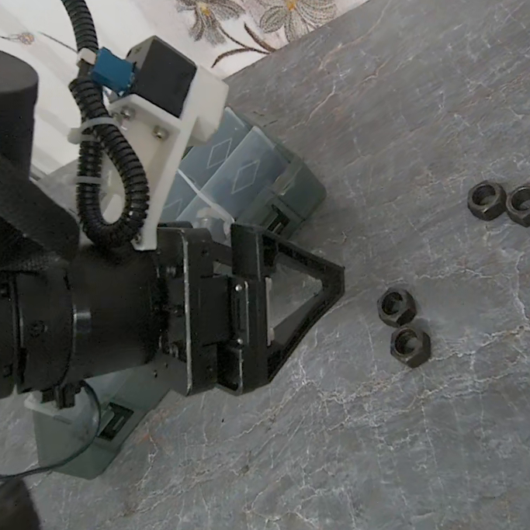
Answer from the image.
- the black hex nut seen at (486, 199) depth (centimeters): 33.5
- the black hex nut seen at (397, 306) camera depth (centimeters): 33.4
